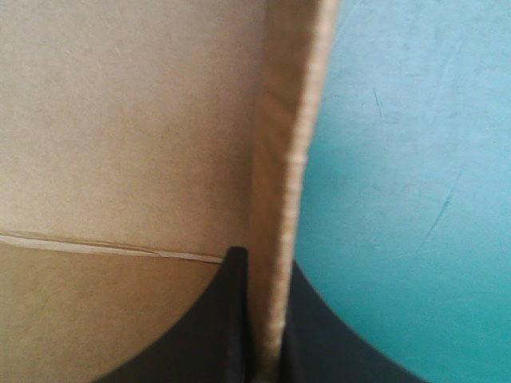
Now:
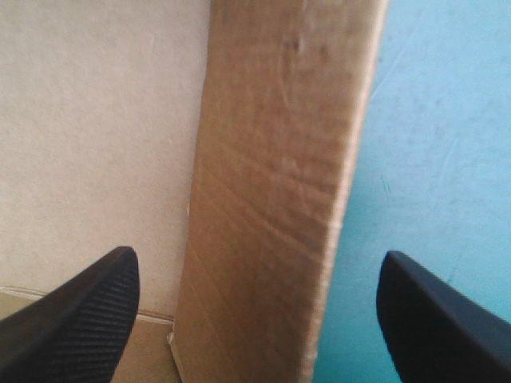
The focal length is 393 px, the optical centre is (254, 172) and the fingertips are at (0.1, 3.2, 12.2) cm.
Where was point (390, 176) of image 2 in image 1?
[383, 88]
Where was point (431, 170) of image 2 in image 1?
[429, 80]
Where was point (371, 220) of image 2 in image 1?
[362, 139]
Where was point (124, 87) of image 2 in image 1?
out of view
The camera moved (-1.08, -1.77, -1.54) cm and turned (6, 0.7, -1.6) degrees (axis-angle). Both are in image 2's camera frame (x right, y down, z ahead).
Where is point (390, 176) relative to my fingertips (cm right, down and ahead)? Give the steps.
In image 1: (383, 88)
Lens distortion: small
Without the rotation = (383, 88) rotated by (-6, -0.7, 1.6) degrees = (377, 134)
Disparity in y = 134 - 176 = -42 px
Pixels from centre = 134 - 172 = -38 px
Depth = (focal length × move down - pixels from centre × move ahead) / disparity = (393 × (-1.77) - (-38) × (-1.54)) / (-42) = (-695.61 - 58.52) / (-42) = -754.13 / (-42) = 18.0 cm
Right of the camera = (x - centre x) × depth / focal length = (390 - 254) × 18.0 / 393 = 6.2 cm
Down from the camera = (y - centre y) × depth / focal length = (176 - 172) × 18.0 / 393 = 0.2 cm
From the fingertips = (right, down, depth) - fingertips = (6.2, 0.2, 18.0) - (0.1, 3.2, 12.2) = (6.1, -3.0, 5.8) cm
Is that point where the fingertips would close? no
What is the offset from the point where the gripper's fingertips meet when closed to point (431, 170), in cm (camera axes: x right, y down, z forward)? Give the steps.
In image 1: (429, 80)
Lens distortion: small
Without the rotation = (429, 80) rotated by (-6, -0.7, 1.6) degrees = (422, 128)
Disparity in y = 128 - 170 = -42 px
Pixels from centre = 128 - 172 = -44 px
Depth = (focal length × move down - pixels from centre × move ahead) / disparity = (393 × (-1.77) - (-44) × (-1.54)) / (-42) = (-695.61 - 67.76) / (-42) = -763.37 / (-42) = 18.2 cm
Right of the camera = (x - centre x) × depth / focal length = (431 - 254) × 18.2 / 393 = 8.2 cm
Down from the camera = (y - centre y) × depth / focal length = (170 - 172) × 18.2 / 393 = -0.1 cm
From the fingertips = (right, down, depth) - fingertips = (8.2, -0.1, 18.2) - (0.1, 3.2, 12.2) = (8.1, -3.3, 6.0) cm
Is that point where the fingertips would close? no
